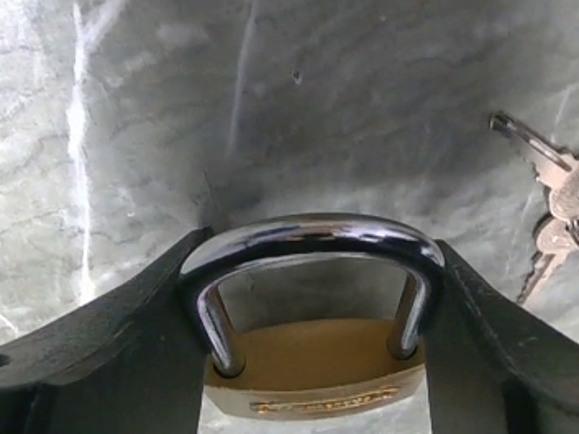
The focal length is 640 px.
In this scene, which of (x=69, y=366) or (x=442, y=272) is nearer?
(x=69, y=366)

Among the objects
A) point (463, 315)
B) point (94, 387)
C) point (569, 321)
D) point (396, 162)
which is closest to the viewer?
point (94, 387)

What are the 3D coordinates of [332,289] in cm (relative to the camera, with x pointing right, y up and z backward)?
(1.2, -1.9, -17.2)

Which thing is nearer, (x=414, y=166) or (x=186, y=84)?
(x=186, y=84)

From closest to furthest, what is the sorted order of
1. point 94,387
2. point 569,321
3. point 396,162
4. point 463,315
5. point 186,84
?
point 94,387 → point 463,315 → point 186,84 → point 396,162 → point 569,321

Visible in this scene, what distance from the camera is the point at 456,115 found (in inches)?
5.39

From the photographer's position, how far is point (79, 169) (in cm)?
13.7

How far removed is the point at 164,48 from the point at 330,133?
3.9cm

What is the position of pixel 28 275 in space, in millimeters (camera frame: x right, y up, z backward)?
(-61, -14, -158)

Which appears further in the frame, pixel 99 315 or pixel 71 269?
pixel 71 269

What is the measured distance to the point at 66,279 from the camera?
0.160 meters

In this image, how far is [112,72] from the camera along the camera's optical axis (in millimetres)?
122

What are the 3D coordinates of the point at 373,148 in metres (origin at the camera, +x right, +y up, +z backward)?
(0.019, 0.015, -0.141)

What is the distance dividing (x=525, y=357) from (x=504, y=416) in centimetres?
1.7

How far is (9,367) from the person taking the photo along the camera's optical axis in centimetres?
7.7

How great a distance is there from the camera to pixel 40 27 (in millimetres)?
114

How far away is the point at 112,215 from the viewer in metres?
0.147

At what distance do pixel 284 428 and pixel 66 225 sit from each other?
0.379 ft

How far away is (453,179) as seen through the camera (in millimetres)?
151

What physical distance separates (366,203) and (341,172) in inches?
0.50

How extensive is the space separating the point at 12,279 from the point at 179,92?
66mm

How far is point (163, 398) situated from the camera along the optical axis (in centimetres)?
10.0

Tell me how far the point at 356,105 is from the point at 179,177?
0.135ft
